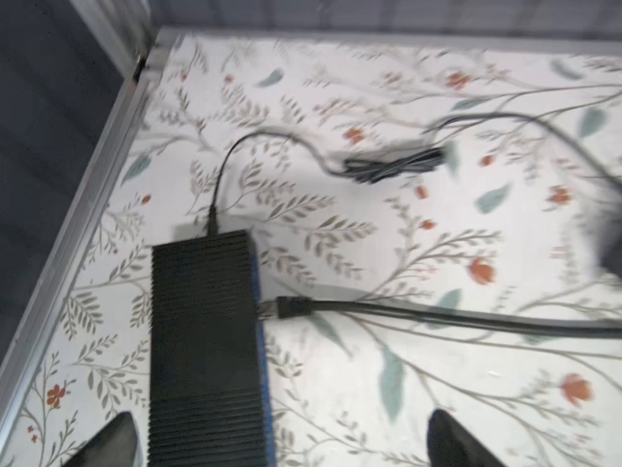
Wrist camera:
<question>Tell me how far into the scene point (612, 119) sits, measured from the camera. Measure in metres.</question>
<answer>Maybe 0.247 metres.</answer>
<question>Do you see a black ribbed switch anywhere? Answer yes or no.</question>
<answer>Yes.</answer>
<question>What depth would a depth sensor at the camera report for point (358, 361)? Measure in metres.</question>
<answer>Approximately 0.196 metres.</answer>
